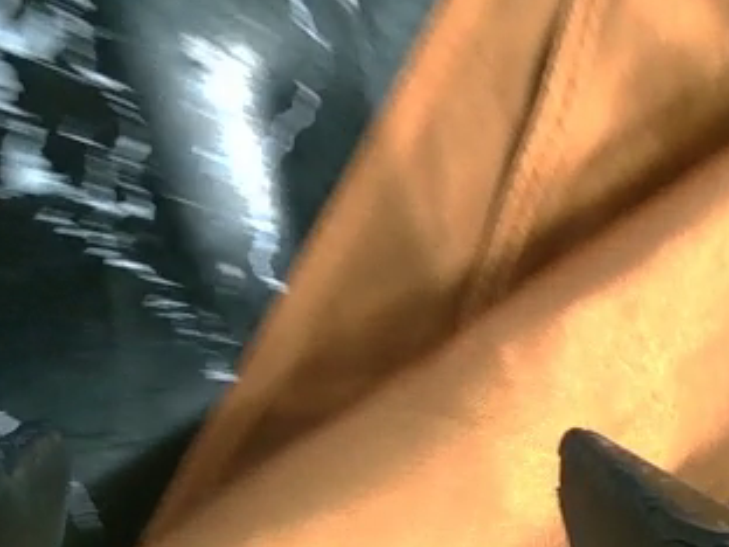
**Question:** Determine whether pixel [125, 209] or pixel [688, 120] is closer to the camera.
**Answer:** pixel [125, 209]

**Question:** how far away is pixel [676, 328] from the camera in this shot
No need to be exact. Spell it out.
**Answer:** nineteen centimetres

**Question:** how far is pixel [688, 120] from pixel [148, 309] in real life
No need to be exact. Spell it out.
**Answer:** eleven centimetres

